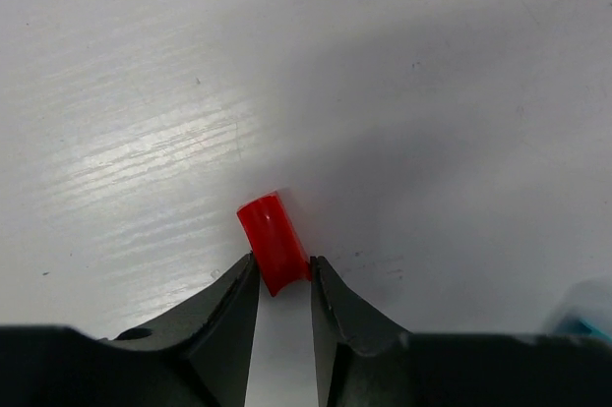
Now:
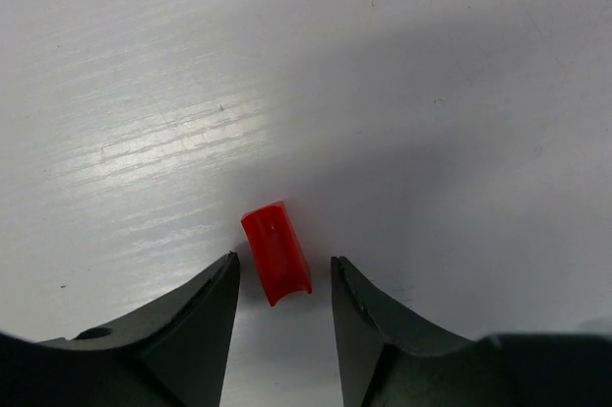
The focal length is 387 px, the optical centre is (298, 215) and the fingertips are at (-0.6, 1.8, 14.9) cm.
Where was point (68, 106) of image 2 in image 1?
[65, 110]
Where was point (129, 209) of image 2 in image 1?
[124, 205]
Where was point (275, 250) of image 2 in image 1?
[272, 238]
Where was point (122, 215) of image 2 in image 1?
[117, 211]
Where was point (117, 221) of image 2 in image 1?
[112, 217]
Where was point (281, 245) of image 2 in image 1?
[278, 233]
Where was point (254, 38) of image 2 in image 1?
[248, 37]
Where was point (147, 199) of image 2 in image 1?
[143, 195]
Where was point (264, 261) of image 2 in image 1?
[263, 252]
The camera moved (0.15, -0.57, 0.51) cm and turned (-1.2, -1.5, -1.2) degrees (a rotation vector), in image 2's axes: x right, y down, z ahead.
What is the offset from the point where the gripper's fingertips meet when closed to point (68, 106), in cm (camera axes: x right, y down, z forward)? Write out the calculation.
Match in image 1: (65, 110)
Lens distortion: small
With the camera's turn undone = (65, 110) rotated by (1.2, 1.5, 1.2) degrees = (80, 98)
Shift in x = 80 - 68 = 12 px
Pixels from centre = 80 - 298 = -218 px
Depth = (focal length * move right - pixels from centre * move ahead) / shift = (387 * 0.15 - (-218) * 0.51) / 12 = (58.05 - (-111.18)) / 12 = 169.23 / 12 = 14.1 cm
Right of the camera = (x - centre x) * depth / focal length = (68 - 298) * 14.1 / 387 = -8.4 cm
Down from the camera = (y - centre y) * depth / focal length = (106 - 215) * 14.1 / 387 = -4.0 cm
Offset = (right, down, depth) - fingertips = (-8.4, -4.0, 14.1) - (-0.6, 1.8, 14.9) = (-7.8, -5.8, -0.8) cm
Between the fingers? no
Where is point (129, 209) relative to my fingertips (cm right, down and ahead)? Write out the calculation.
Match in image 1: (124, 205)
Lens distortion: small, but the point shifts too little to triangulate reliably
Depth by eye ~ 14.8 cm
Right of the camera = (x - centre x) * depth / focal length = (129 - 298) * 14.8 / 387 = -6.5 cm
Down from the camera = (y - centre y) * depth / focal length = (209 - 215) * 14.8 / 387 = -0.2 cm
Offset = (right, down, depth) - fingertips = (-6.5, -0.2, 14.8) - (-0.6, 1.8, 14.9) = (-5.9, -2.0, -0.1) cm
Between the fingers? no
